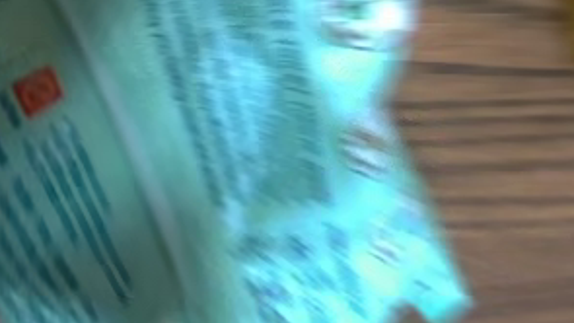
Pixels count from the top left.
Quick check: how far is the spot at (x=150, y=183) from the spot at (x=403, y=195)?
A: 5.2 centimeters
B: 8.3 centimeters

A

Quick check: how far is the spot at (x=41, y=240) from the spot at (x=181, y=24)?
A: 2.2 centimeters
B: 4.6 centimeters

B

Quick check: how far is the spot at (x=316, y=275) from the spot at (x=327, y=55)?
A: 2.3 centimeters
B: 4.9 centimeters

B

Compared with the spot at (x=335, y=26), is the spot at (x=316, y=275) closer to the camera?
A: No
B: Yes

A

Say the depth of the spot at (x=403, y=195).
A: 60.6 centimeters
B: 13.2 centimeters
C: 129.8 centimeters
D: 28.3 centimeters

B

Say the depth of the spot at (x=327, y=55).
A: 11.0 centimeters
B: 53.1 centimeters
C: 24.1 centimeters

A

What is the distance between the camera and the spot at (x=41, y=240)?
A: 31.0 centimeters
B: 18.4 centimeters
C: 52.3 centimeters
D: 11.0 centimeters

D

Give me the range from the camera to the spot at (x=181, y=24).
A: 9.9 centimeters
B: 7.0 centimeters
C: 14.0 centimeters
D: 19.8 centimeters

A

